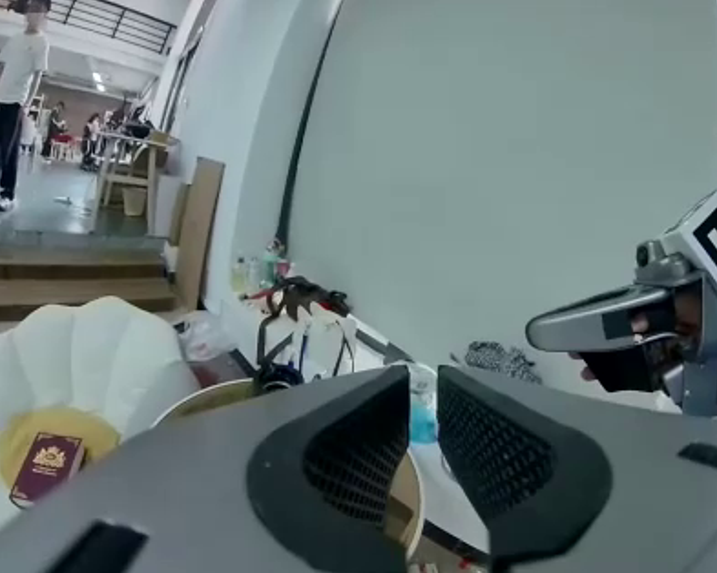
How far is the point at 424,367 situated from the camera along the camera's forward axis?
3.148ft

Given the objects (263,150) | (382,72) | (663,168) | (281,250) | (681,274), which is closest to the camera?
(681,274)

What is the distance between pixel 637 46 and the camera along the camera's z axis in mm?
313

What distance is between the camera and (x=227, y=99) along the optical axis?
143.7 cm

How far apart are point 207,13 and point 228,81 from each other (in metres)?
4.03

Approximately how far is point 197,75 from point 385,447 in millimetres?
3092

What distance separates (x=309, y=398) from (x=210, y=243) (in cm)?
174.8

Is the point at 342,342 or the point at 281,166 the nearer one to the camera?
the point at 342,342

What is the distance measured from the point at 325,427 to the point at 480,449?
51mm

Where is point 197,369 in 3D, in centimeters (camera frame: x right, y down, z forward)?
(-66.8, 35.5, 113.2)

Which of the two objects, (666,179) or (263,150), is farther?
(263,150)

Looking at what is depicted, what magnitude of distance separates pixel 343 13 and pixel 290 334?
1.58 m

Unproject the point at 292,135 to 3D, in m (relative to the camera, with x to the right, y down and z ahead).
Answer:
(-0.368, -0.753, 1.304)

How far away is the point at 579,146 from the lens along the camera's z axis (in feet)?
1.68

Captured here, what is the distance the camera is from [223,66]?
1538 millimetres

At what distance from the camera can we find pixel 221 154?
4.792 feet

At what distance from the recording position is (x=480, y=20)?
1.982 feet

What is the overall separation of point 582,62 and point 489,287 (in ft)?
2.41

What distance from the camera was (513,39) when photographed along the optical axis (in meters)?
0.55

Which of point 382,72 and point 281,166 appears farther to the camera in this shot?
point 281,166

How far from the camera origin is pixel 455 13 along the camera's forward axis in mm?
657

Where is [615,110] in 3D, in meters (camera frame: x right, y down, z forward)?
(0.651, -0.439, 0.417)

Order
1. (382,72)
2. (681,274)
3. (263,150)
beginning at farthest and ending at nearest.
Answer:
(263,150), (382,72), (681,274)
